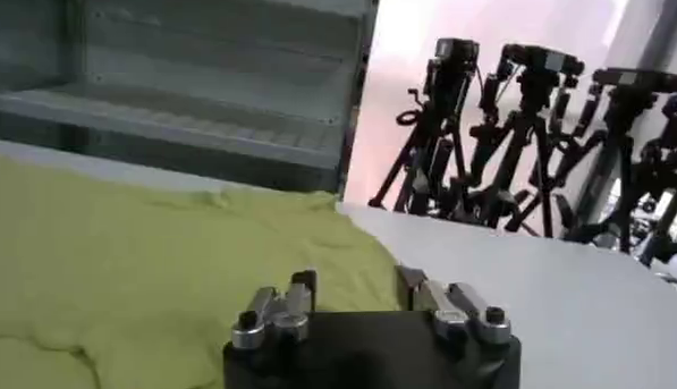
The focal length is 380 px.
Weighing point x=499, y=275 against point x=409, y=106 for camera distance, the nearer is point x=499, y=275.
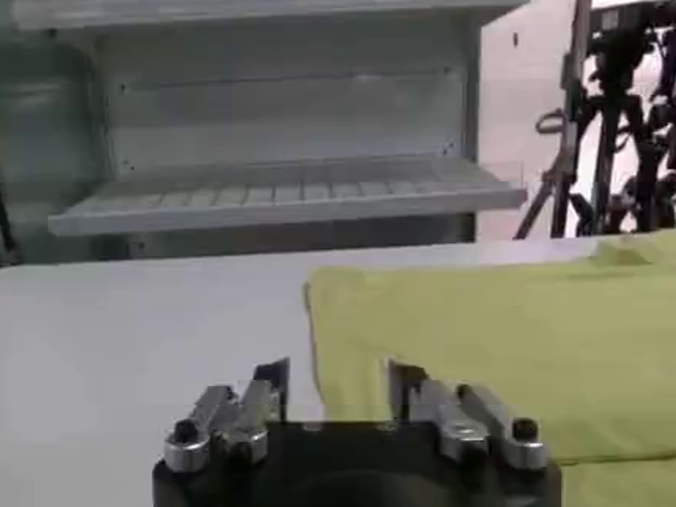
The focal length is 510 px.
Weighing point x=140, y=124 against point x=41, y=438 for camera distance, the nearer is point x=41, y=438.
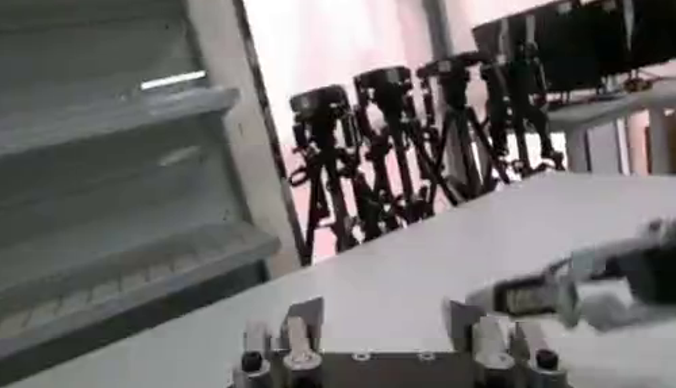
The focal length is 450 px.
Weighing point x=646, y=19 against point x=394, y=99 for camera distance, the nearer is point x=394, y=99.
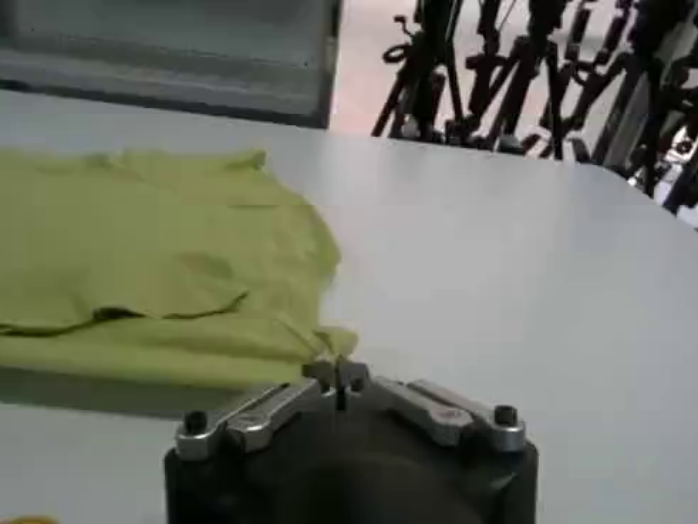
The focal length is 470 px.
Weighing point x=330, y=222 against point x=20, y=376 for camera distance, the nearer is point x=20, y=376.
